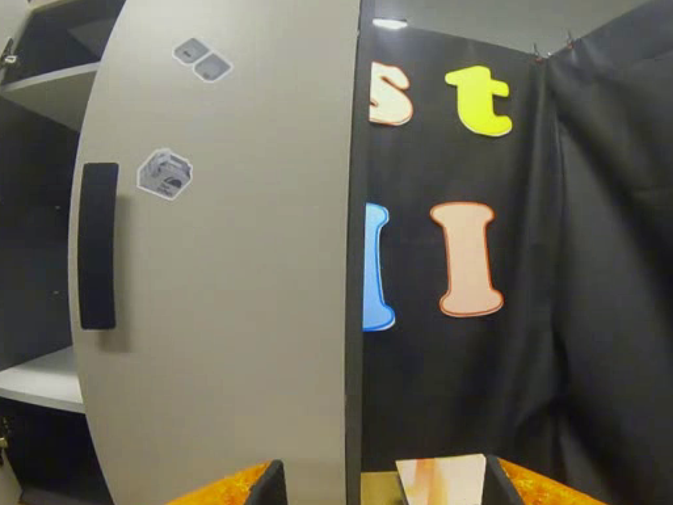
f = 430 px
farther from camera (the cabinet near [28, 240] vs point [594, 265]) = point [594, 265]
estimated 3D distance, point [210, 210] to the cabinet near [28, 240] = 39.9 cm
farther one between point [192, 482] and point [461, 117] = point [461, 117]
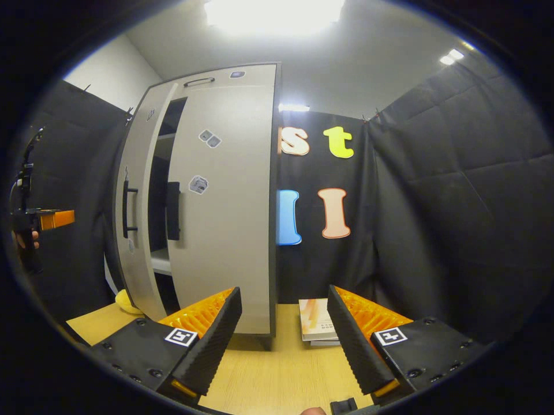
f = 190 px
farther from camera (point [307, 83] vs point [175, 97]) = point [307, 83]
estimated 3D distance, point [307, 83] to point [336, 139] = 64.5 cm
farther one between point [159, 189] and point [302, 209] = point [302, 209]
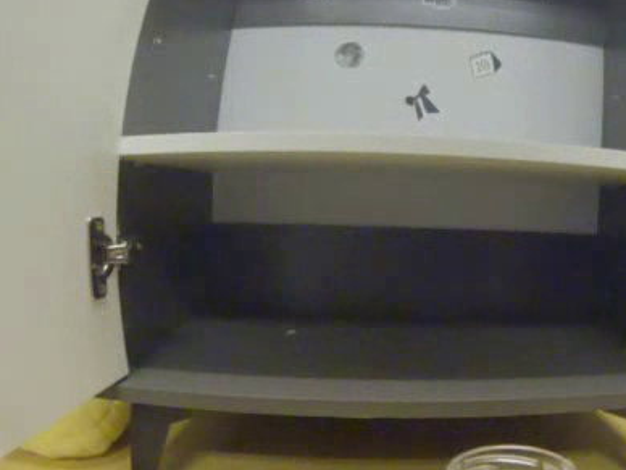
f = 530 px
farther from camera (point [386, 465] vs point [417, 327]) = point [417, 327]
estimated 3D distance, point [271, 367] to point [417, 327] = 19.4 cm
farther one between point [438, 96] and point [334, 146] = point [438, 96]
